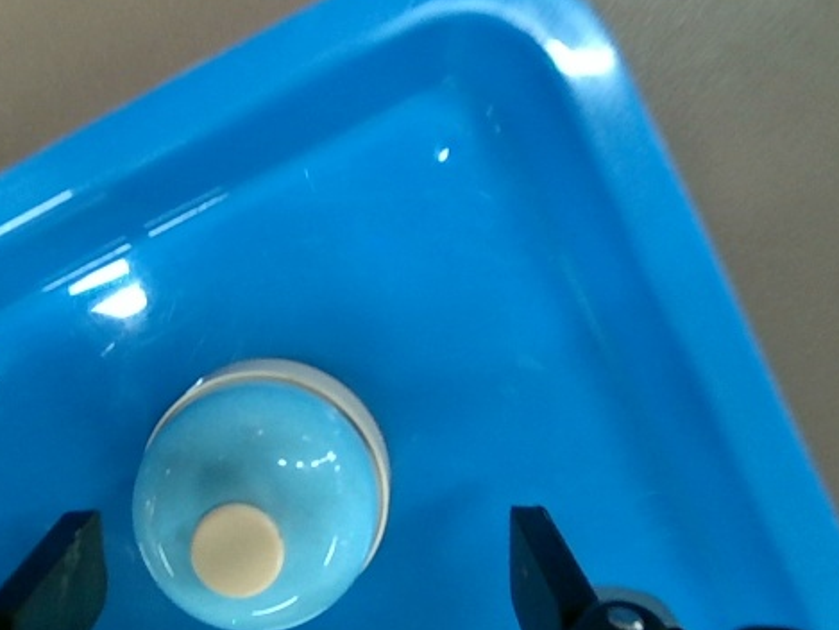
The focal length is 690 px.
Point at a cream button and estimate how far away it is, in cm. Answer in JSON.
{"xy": [237, 543], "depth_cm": 14.4}
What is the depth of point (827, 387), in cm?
17.7
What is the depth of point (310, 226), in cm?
18.1
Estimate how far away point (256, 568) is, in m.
0.14
